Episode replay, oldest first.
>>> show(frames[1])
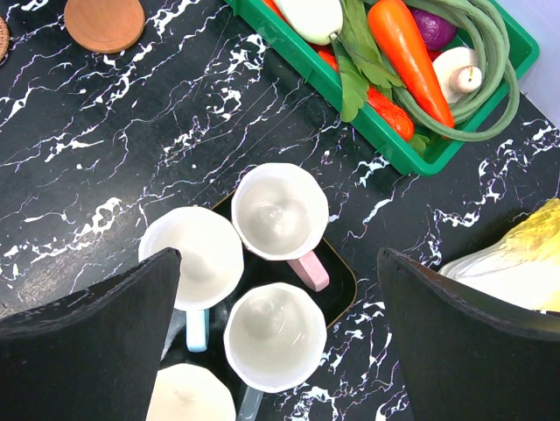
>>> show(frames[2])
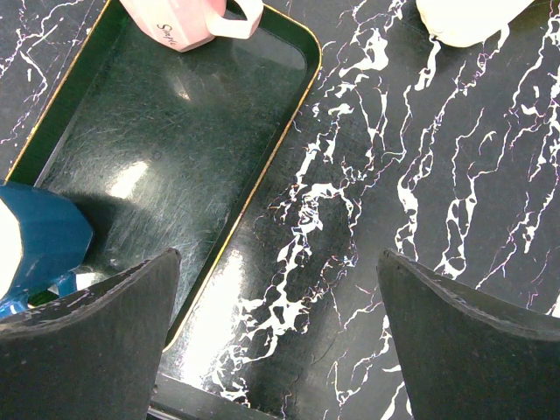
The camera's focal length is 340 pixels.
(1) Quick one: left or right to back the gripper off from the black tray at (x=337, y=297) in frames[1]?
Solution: Left.
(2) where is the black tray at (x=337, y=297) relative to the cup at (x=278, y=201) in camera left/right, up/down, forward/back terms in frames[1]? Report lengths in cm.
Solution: Right: 6.7 centimetres, down: 10.8 centimetres, forward: 7.1 centimetres.
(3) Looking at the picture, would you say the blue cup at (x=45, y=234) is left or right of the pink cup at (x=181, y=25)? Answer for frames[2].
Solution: Left.
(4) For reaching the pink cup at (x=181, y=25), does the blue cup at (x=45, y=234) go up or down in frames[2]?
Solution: Up.
